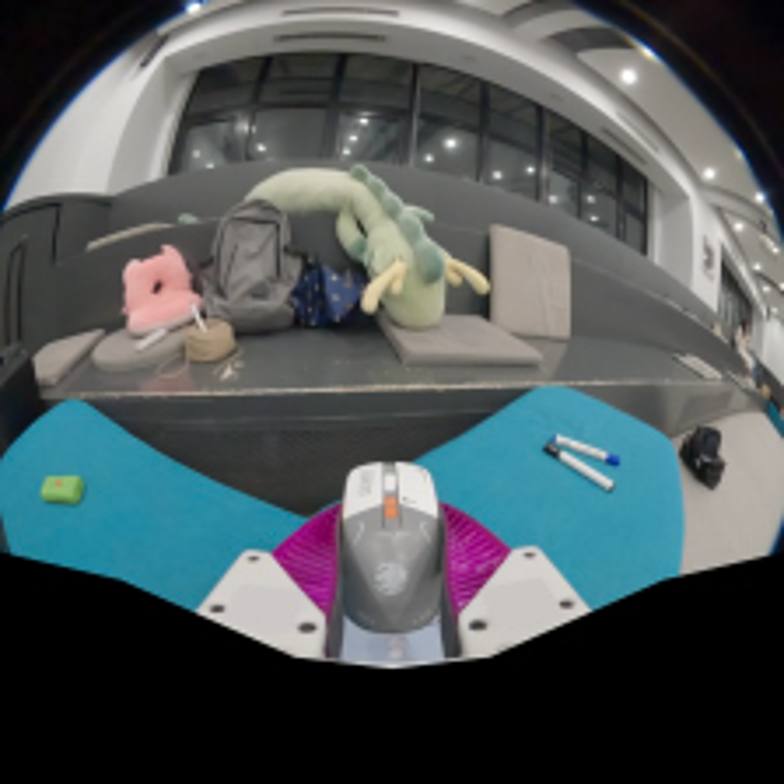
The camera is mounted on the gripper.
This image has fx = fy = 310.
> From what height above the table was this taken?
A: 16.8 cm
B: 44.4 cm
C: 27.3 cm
C
